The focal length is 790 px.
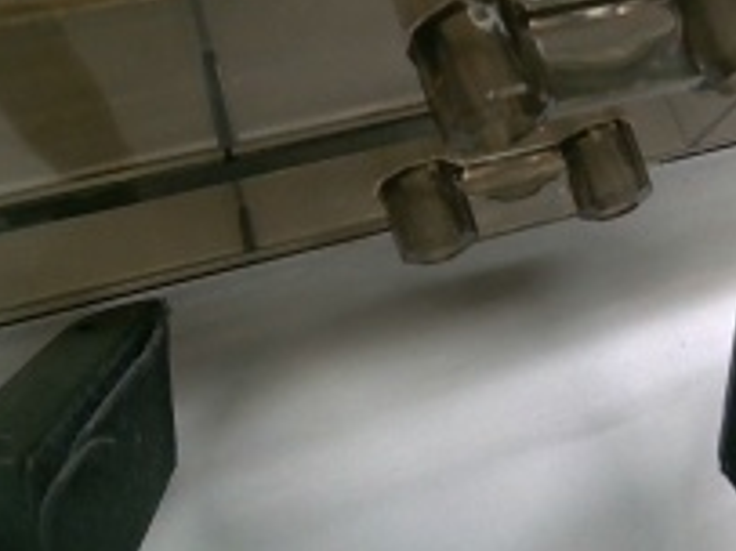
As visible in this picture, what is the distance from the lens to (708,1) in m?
0.074

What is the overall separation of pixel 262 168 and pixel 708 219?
7.7 cm

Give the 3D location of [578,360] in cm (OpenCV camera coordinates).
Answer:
(3.2, 1.3, 11.9)

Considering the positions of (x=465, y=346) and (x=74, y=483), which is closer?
(x=74, y=483)

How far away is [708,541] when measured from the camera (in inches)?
4.47

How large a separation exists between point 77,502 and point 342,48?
4.7 centimetres

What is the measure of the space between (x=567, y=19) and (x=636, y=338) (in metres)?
0.063

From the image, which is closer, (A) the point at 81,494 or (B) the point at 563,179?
(A) the point at 81,494

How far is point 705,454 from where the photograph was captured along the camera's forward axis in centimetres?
11.7

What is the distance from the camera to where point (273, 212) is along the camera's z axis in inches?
4.05

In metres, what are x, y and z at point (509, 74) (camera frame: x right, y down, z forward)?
(0.012, -0.018, 0.070)

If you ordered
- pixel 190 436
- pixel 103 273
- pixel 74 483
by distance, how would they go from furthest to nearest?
1. pixel 190 436
2. pixel 103 273
3. pixel 74 483

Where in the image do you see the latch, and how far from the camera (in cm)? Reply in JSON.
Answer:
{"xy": [545, 96], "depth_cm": 7.1}

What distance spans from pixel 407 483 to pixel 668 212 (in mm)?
61

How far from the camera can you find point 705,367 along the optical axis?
121 millimetres

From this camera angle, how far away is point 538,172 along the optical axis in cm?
10.6

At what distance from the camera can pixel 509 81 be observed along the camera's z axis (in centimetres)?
6.9

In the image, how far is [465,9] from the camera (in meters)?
0.070
